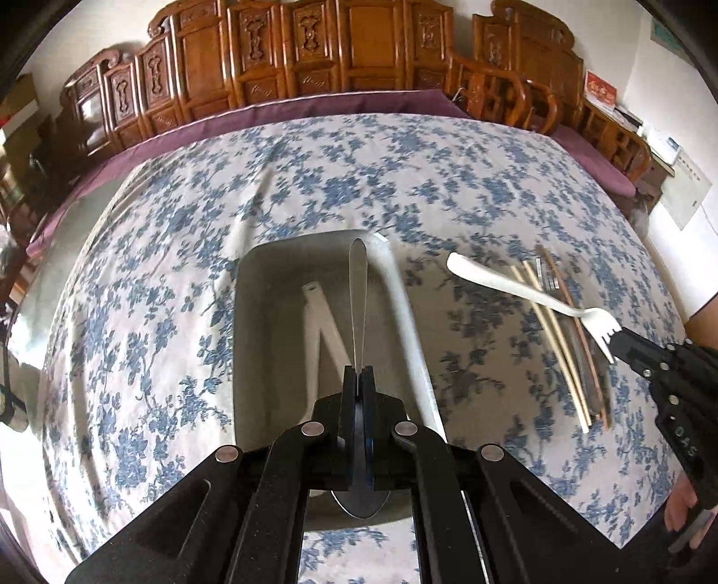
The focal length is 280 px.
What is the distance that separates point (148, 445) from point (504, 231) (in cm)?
44.9

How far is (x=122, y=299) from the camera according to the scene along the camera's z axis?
0.249 meters

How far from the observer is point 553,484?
155 millimetres

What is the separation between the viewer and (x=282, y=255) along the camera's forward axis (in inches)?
8.86

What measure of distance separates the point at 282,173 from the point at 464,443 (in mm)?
394

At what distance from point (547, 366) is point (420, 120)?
0.503 meters

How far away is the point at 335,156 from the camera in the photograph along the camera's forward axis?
376 millimetres

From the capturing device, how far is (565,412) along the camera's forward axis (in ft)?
0.616

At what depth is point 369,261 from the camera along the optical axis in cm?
24.4

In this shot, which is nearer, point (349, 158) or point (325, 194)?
point (325, 194)

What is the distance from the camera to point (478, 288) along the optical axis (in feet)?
0.836

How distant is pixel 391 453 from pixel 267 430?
0.147 meters

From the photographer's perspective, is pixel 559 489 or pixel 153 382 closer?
pixel 559 489

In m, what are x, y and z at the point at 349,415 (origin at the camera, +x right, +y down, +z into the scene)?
(-0.003, 0.035, 0.083)

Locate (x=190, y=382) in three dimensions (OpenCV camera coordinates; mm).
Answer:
(-149, 68, 206)

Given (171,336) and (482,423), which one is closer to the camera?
(482,423)

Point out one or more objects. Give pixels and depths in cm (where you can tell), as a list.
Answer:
- metal spoon (358, 288): 14.8 cm
- fork (530, 292)
- grey bin (251, 342): 19.8 cm

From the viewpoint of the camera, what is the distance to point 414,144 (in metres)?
0.401
